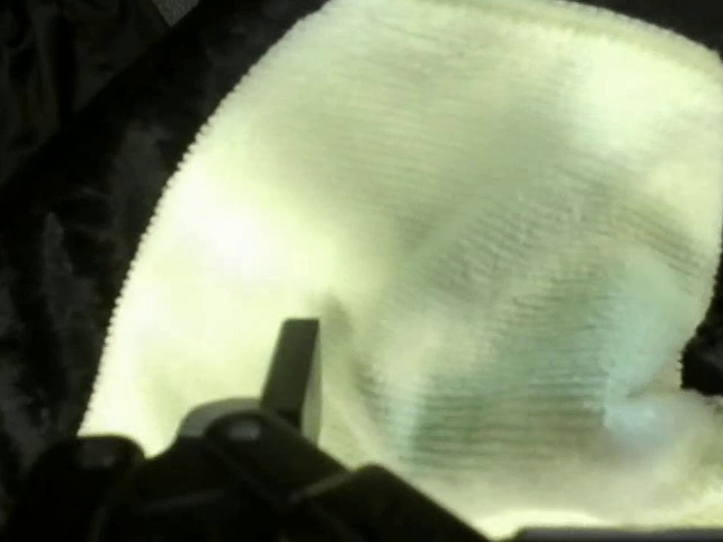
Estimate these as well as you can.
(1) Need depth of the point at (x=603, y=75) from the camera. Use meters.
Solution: 0.15
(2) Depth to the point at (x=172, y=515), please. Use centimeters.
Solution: 11
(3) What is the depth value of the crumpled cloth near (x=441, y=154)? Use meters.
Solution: 0.15
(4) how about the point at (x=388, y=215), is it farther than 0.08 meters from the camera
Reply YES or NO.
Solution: YES
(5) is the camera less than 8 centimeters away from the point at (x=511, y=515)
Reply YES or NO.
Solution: NO
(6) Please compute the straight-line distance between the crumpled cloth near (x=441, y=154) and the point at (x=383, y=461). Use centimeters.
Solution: 6
